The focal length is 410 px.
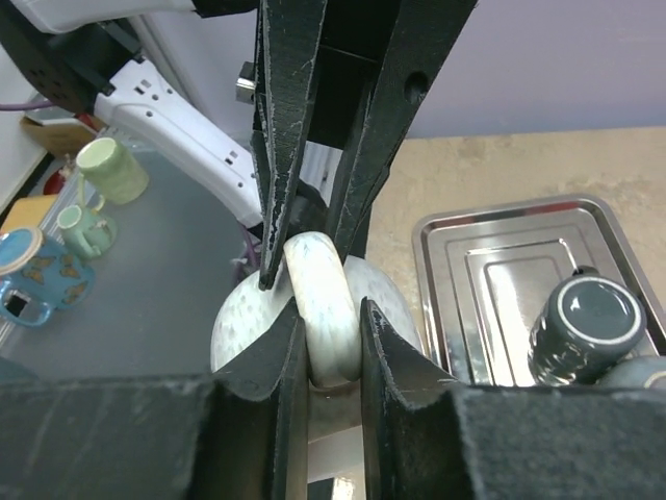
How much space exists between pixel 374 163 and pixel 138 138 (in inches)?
14.44

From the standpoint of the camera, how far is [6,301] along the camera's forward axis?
1.914 ft

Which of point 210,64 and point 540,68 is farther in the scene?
point 210,64

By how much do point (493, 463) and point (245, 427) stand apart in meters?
0.02

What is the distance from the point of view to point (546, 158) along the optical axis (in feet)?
2.00

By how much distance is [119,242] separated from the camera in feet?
2.28

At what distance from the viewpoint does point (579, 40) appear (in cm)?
54.6

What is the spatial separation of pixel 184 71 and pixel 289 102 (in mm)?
669

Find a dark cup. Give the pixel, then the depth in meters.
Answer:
(583, 328), 0.381 meters

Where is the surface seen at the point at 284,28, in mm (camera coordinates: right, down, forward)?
(-17, -69, 123)

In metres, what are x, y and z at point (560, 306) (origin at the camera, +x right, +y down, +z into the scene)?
(0.213, 0.049, 0.396)

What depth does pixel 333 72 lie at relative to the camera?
15.4 centimetres

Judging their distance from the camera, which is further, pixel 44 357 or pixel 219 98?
pixel 219 98

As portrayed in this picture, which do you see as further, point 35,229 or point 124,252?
point 124,252

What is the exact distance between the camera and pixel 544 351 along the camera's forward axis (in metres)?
0.43

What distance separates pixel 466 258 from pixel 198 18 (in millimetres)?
530

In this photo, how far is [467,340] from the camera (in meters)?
0.49

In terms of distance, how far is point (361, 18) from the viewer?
0.14 metres
